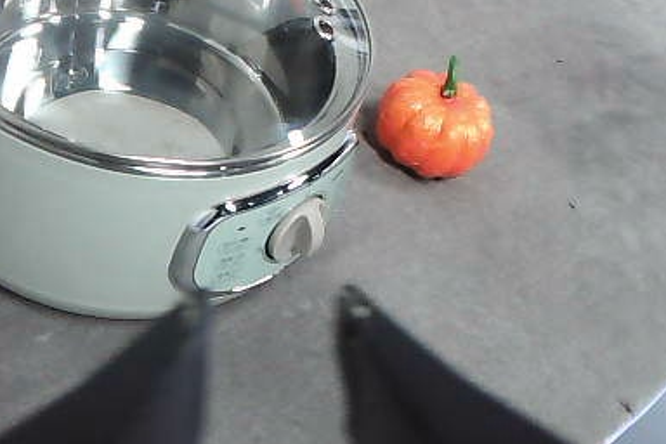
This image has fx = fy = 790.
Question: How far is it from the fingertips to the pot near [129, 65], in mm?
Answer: 422 millimetres

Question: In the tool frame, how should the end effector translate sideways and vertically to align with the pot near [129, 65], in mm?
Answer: 99 millimetres left and 59 millimetres down

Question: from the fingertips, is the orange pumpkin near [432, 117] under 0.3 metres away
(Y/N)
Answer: N

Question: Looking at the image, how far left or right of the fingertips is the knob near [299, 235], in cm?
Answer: 1.3 centimetres right

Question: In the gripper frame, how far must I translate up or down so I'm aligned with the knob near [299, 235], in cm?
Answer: 10.7 centimetres down

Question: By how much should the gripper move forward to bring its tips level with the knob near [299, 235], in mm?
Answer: 246 millimetres

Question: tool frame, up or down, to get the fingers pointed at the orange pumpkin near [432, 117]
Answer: down

